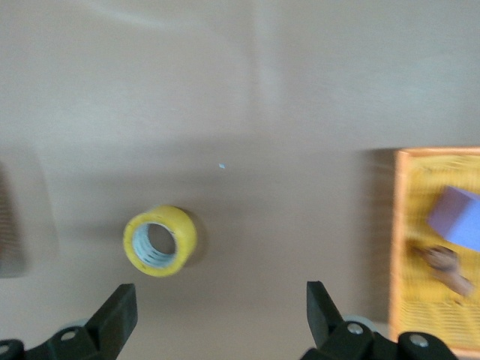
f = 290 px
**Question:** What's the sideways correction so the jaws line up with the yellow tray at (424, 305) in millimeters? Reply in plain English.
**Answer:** Lining my fingers up with the yellow tray at (424, 305) takes a sideways move of 294 millimetres right.

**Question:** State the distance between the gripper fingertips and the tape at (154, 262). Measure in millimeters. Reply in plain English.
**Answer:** The straight-line distance between the gripper tips and the tape at (154, 262) is 321 millimetres.

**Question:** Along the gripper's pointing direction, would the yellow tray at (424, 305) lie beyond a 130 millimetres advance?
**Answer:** Yes

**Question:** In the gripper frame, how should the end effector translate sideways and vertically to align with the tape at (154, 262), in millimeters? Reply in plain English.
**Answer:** To center the tape at (154, 262) on the tool axis, the gripper moves 123 millimetres left and 101 millimetres down.

